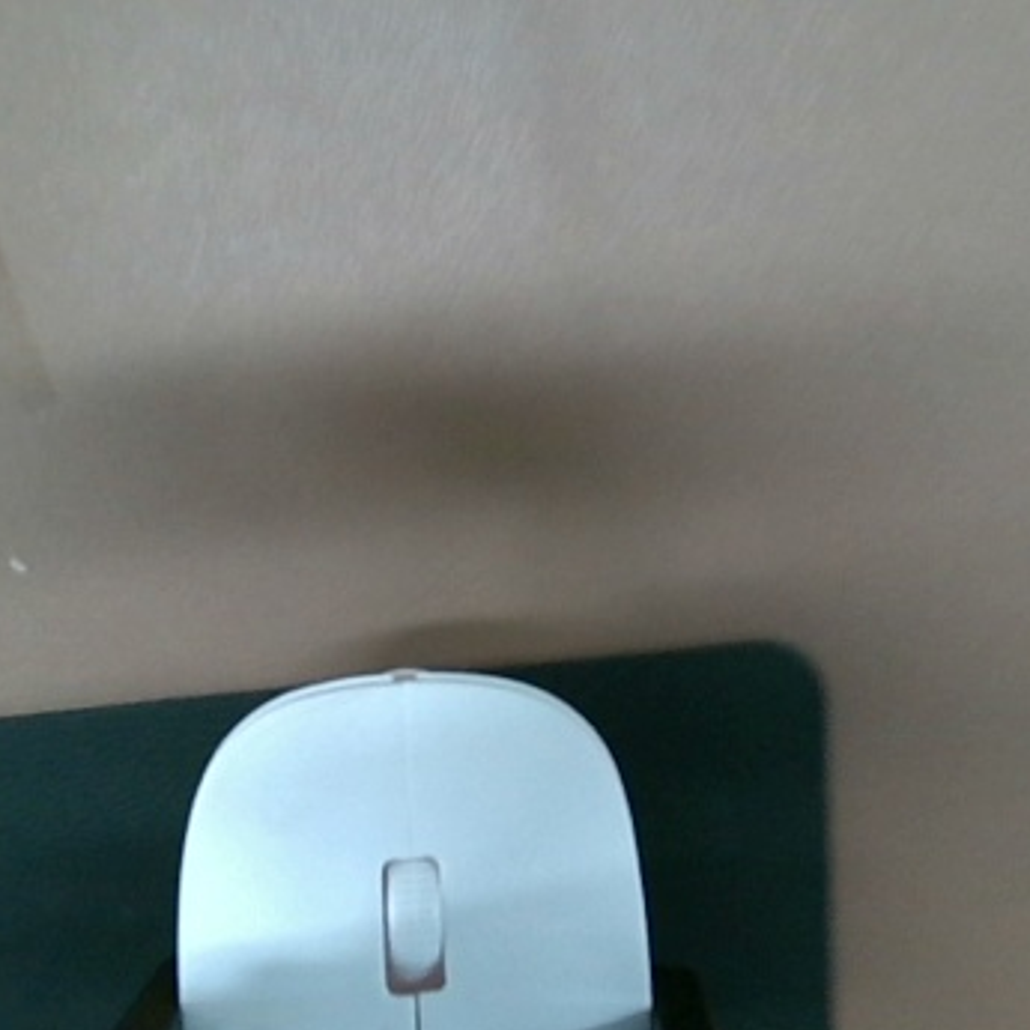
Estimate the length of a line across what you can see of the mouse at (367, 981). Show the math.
Physical size ≈ 5.6 cm
Edge pixels: (181, 985), (649, 975)
Apparent size = √((649 - 181)² + (985 - 975)²) = 468 px
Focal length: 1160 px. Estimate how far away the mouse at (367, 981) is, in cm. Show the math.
Depth = focal length × physical size / apparent size = 1160 × 5.6 / 468 = 13.9 cm
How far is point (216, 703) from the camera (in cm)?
19.0
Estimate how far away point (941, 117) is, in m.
0.171
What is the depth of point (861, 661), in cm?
19.3
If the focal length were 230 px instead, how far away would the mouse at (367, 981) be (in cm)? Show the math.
Depth = focal length × physical size / apparent size = 230 × 5.6 / 468 = 2.8 cm
